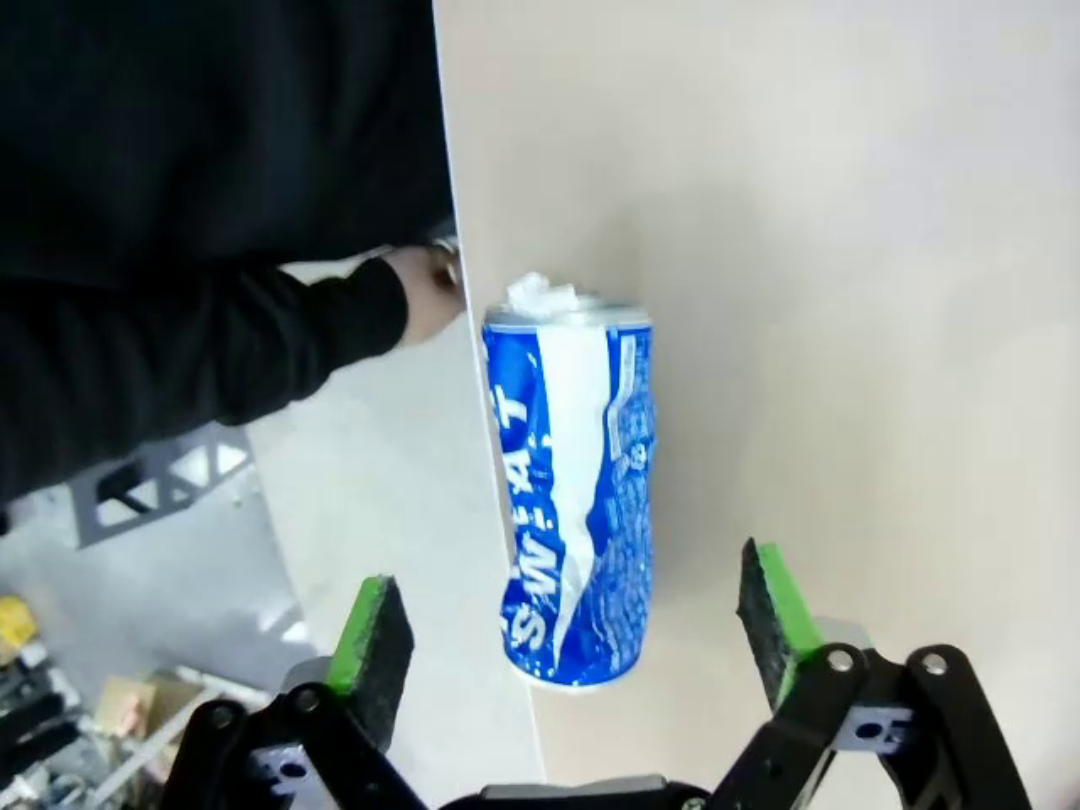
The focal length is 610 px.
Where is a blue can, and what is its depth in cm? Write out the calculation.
Position in the image: (574, 490)
Endpoints: (505, 482), (650, 479)
Span in the image = sqrt((650 - 505)^2 + (482 - 479)^2) = 145 px
True span: about 4.4 cm
Distance = focal length * true span / span in the image = 610 * 4.4 / 145 = 18.5 cm
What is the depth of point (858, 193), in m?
0.164
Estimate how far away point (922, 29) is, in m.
0.139
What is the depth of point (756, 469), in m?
0.200
